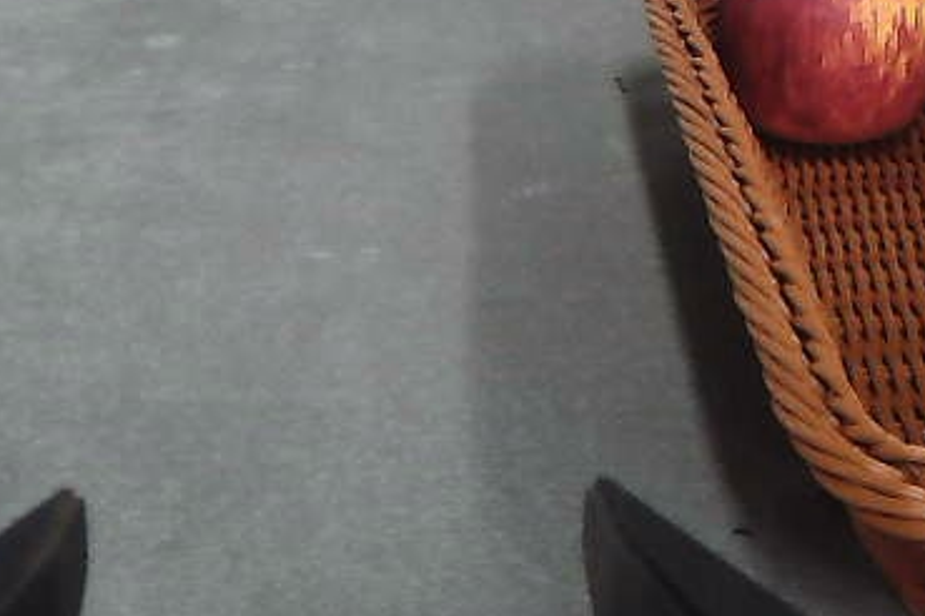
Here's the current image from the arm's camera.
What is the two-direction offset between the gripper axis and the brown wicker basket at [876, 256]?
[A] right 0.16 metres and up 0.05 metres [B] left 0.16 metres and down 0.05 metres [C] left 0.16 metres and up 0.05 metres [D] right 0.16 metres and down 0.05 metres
[D] right 0.16 metres and down 0.05 metres
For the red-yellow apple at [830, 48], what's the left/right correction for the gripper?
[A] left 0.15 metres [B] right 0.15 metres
[B] right 0.15 metres
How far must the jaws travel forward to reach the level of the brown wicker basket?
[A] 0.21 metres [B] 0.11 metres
[A] 0.21 metres
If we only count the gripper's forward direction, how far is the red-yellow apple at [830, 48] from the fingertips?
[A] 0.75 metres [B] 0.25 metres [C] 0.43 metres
[B] 0.25 metres
